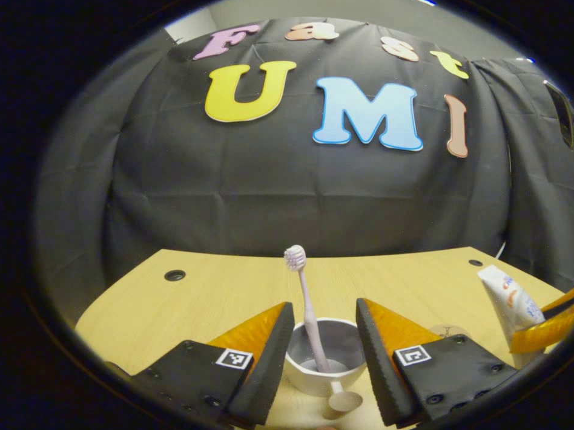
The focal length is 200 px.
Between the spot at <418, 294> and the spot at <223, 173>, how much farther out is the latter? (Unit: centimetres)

28.9

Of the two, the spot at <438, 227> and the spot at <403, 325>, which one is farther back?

spot at <438, 227>

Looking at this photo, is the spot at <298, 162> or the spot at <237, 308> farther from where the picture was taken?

spot at <298, 162>

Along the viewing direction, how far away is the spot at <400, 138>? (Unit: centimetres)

51.5

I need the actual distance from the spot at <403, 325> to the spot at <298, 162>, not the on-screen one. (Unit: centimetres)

54.4

